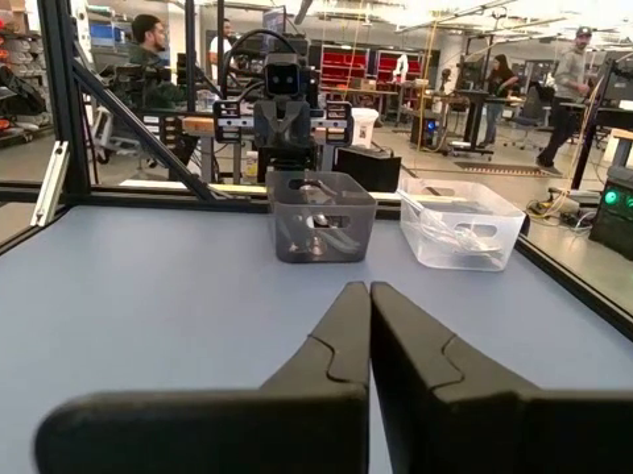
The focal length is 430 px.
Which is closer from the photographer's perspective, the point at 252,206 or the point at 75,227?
the point at 75,227

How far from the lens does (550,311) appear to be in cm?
50.0

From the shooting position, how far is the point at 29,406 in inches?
12.42

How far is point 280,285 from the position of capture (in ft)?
1.696

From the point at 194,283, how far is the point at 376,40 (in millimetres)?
4298

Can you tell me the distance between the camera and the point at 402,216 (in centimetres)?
70.3

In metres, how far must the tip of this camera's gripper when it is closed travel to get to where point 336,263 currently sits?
0.477

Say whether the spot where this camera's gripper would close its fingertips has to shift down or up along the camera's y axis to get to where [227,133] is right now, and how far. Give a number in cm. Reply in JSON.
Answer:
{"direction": "up", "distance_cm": 16.1}

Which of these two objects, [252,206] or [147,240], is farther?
[252,206]

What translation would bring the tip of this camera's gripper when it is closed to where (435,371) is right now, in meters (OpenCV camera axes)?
(0.006, 0.001, -0.046)

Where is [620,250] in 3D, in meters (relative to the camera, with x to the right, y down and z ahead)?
(2.250, 0.102, 3.126)

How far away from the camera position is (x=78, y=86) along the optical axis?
2.221 ft

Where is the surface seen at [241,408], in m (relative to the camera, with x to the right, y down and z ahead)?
(-0.006, 0.014, 0.036)

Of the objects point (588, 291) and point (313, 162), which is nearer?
point (588, 291)

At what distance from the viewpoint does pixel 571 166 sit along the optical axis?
4.450 meters

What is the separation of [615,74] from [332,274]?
4.107 meters

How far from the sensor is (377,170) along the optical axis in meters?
2.764

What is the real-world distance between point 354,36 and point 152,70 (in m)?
2.393

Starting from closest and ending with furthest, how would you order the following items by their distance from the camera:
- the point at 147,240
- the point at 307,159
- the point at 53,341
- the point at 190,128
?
the point at 53,341 → the point at 147,240 → the point at 307,159 → the point at 190,128

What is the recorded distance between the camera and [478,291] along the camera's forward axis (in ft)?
1.758

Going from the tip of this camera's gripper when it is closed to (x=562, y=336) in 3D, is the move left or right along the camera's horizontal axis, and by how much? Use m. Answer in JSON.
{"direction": "right", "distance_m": 0.249}

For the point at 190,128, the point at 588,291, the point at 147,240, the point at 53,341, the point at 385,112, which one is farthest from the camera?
the point at 385,112

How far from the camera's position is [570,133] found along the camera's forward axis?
4253mm

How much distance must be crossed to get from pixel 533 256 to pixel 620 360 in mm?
242

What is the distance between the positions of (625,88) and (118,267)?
4.242m

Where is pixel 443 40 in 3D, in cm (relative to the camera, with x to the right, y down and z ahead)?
(130.8, -202.3, 438.2)
